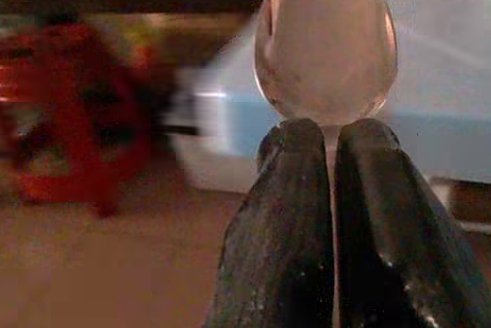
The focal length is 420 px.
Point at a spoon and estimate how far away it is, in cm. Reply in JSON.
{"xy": [327, 43], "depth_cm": 12.9}
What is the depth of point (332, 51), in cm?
12.8
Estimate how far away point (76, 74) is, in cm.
103.6
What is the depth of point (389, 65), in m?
0.13
